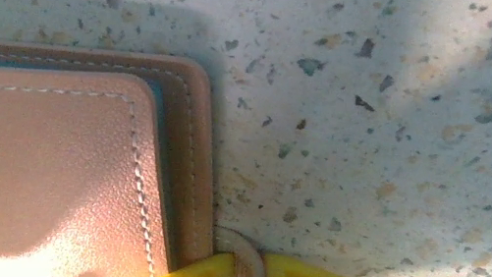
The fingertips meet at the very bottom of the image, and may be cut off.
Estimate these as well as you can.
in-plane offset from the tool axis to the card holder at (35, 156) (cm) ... 4.3 left, 3.3 up
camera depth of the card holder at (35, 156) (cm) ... 7.7
